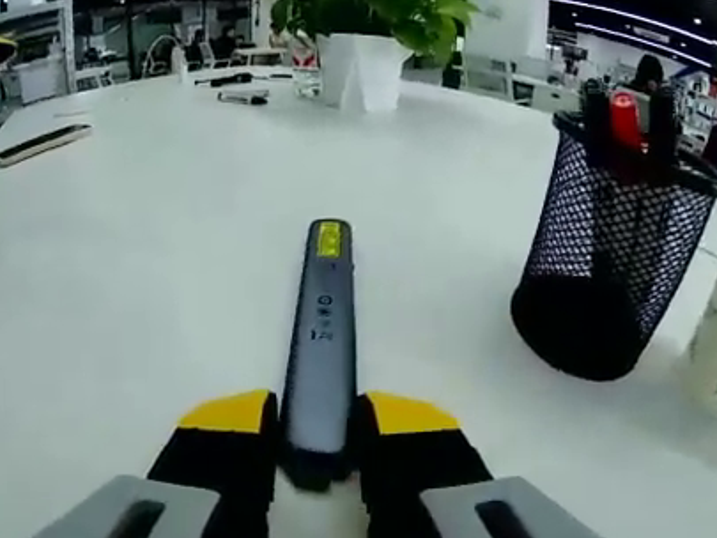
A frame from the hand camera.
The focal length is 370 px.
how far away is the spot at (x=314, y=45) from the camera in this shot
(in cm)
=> approximately 54.7 centimetres
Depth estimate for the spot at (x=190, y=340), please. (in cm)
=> approximately 14.6 centimetres
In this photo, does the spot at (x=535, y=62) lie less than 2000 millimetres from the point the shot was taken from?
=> no
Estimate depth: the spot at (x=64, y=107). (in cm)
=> approximately 73.5 centimetres
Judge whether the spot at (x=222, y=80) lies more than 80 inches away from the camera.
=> no
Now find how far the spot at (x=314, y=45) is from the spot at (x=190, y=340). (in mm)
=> approximately 573 millimetres
